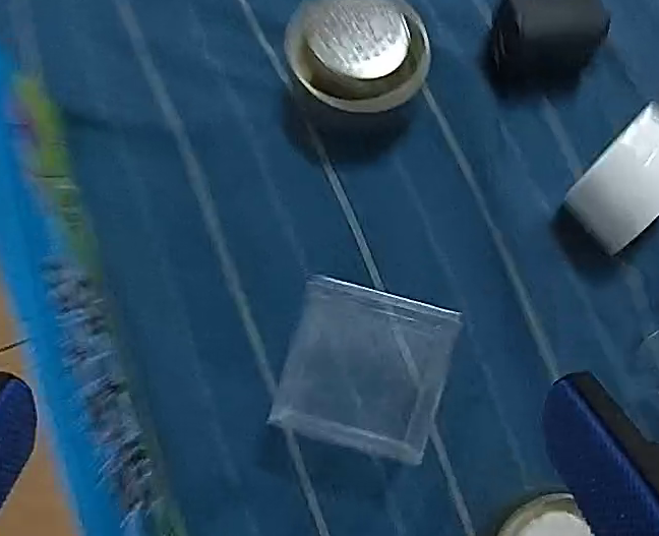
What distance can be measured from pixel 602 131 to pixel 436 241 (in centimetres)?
11.5

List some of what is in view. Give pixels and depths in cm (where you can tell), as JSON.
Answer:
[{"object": "round metal tin", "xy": [358, 51], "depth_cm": 27.1}, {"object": "black charger", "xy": [546, 28], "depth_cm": 27.2}, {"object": "clear plastic box", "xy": [369, 364]}, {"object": "open blue cardboard box", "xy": [39, 214]}]

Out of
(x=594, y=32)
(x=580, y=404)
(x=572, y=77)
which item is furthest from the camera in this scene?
(x=572, y=77)

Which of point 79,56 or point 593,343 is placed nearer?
point 593,343

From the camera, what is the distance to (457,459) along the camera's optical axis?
0.922 feet

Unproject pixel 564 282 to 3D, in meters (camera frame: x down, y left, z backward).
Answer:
(0.009, -0.118, -0.298)

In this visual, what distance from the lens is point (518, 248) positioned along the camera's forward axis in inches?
11.90

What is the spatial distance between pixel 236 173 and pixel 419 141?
0.10m

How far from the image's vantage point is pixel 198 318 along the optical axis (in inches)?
11.70

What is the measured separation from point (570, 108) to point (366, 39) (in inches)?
4.94

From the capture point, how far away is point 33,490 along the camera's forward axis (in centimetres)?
27.7

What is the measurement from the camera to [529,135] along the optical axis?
314mm

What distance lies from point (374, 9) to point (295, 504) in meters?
0.23

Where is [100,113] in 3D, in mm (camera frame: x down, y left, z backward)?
(-84, 126, -321)

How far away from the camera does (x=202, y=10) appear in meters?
0.33

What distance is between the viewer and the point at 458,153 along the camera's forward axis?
0.31 meters

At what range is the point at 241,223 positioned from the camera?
307 mm

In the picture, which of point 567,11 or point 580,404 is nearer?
point 580,404
